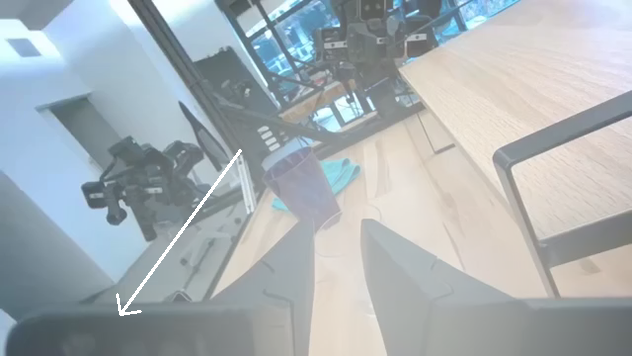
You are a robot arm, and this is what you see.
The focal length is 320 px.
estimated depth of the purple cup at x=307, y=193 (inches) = 18
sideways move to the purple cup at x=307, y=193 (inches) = 1 to the left
